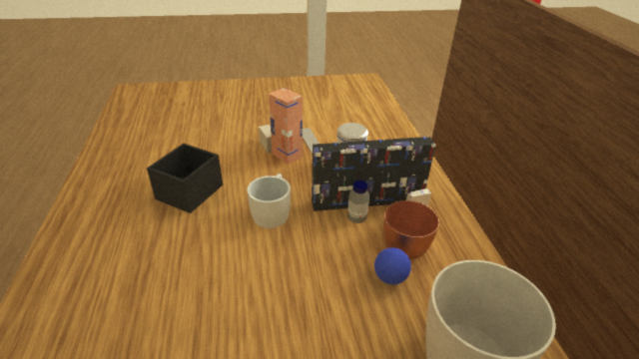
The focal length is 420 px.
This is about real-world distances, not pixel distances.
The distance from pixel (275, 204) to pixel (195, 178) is 19.3cm.
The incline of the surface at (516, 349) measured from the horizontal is 80 degrees.
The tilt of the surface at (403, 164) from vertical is 0 degrees.
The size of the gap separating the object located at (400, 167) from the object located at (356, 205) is 0.8cm.
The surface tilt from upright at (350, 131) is 89 degrees.
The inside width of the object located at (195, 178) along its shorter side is 9.0cm.
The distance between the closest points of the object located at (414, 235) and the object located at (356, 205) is 5.0cm.
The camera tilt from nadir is 53 degrees.
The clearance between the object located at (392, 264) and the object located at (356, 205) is 12.4cm.
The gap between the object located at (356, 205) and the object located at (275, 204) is 12.4cm.
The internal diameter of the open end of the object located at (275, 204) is 8.0cm.
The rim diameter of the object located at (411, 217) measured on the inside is 10.4cm.
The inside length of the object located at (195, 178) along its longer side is 10.4cm.
